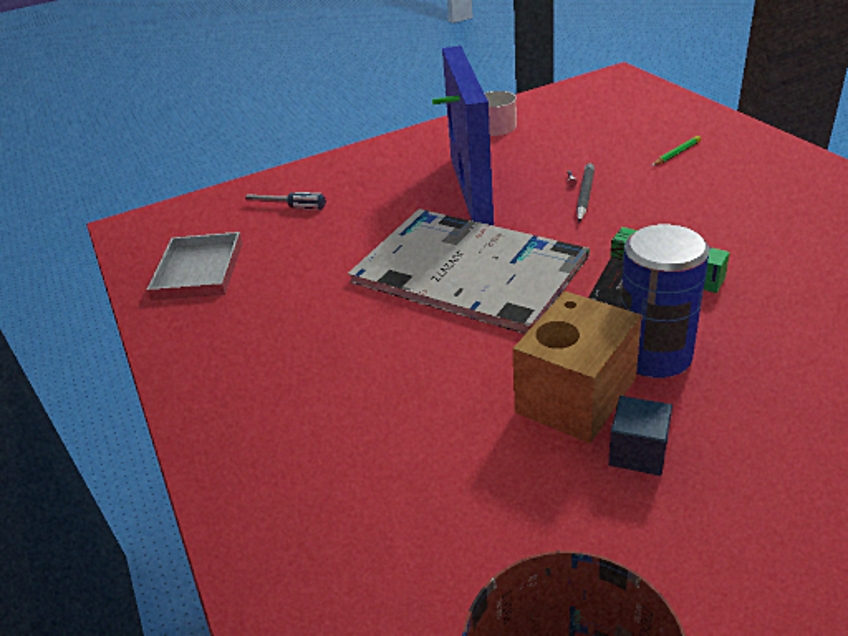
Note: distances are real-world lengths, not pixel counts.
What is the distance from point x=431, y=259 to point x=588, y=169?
Roughly 26 cm
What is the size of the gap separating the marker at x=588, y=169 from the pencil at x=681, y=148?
Roughly 7 cm
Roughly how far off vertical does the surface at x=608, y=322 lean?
Roughly 90 deg
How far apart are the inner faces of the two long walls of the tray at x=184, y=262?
Roughly 8 cm
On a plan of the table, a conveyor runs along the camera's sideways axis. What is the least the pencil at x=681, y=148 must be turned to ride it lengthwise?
Roughly 40 deg
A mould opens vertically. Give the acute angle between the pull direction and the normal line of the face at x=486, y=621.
Roughly 90 deg
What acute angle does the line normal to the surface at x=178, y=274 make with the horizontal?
Roughly 90 deg
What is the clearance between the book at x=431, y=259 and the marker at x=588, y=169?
Roughly 5 cm
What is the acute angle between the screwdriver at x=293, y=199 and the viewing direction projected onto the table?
Roughly 71 deg
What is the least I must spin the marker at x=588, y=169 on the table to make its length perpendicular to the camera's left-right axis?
Roughly 19 deg
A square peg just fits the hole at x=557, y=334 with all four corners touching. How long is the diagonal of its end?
Roughly 4 cm
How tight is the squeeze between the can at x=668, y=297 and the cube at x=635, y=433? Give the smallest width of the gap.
Roughly 7 cm
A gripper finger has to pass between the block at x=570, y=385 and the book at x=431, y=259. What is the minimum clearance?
Roughly 4 cm
